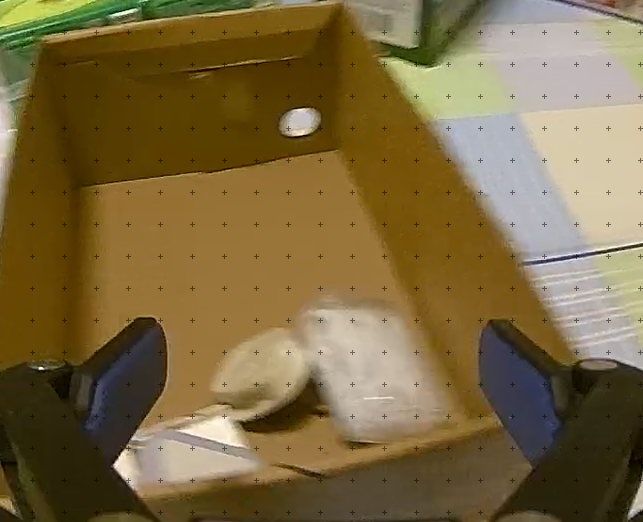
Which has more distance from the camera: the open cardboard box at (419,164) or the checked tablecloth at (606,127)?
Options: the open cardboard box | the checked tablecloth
the checked tablecloth
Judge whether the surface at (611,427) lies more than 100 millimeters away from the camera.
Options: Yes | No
No
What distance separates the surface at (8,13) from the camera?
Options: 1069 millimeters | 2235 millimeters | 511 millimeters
511 millimeters
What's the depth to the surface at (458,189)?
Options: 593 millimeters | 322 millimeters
322 millimeters
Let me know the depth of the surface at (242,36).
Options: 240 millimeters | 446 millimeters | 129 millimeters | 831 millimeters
446 millimeters
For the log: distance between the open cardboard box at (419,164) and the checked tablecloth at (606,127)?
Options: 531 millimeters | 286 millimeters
286 millimeters
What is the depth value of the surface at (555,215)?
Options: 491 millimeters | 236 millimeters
491 millimeters
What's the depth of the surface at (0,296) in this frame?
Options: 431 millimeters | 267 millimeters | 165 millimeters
267 millimeters
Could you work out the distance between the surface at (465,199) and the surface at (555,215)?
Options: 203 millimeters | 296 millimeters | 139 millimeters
203 millimeters
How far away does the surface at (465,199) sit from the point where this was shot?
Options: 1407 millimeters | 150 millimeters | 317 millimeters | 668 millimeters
317 millimeters
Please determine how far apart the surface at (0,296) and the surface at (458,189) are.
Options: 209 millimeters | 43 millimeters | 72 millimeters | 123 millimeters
209 millimeters
